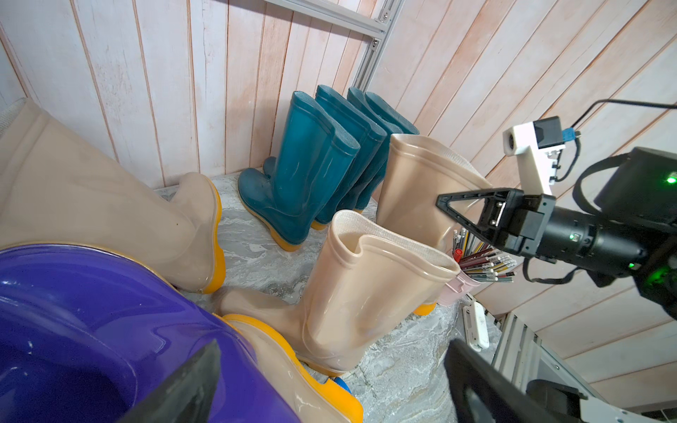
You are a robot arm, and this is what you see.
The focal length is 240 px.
Want the beige boot @ (71,198) farther from the image centre? Push it from which side, left or right? Return JSON.
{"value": "right"}
Which side of the glossy dark-teal rubber boot @ (285,198) is its near side to the gripper, left or right, as the camera sees it? Return JSON.
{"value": "right"}
Tracing a straight line with your finger from the glossy dark-teal rubber boot @ (285,198) toward the beige boot @ (71,198), do you move right or left? Return JSON.
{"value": "left"}
If a second camera were placed far out along the first camera's view direction, facing back at it, which object would it see as closer, the beige boot @ (71,198) or the glossy dark-teal rubber boot @ (285,198)? Return JSON.
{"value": "the glossy dark-teal rubber boot"}
Making a collage where they overlap and the real depth order is kept, which of the beige boot @ (71,198) or the glossy dark-teal rubber boot @ (285,198) goes behind? Return JSON.
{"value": "the glossy dark-teal rubber boot"}
